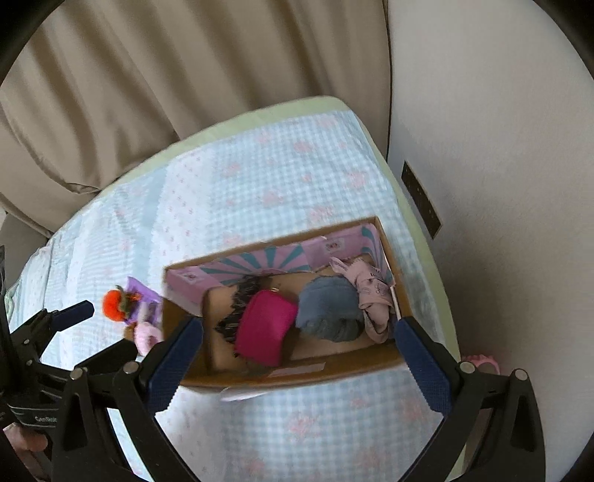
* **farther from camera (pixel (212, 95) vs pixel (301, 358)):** pixel (212, 95)
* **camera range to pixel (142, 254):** 18.3 in
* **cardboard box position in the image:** (297, 376)
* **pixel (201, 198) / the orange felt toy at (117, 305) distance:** 12.3 in
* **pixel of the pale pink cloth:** (374, 292)
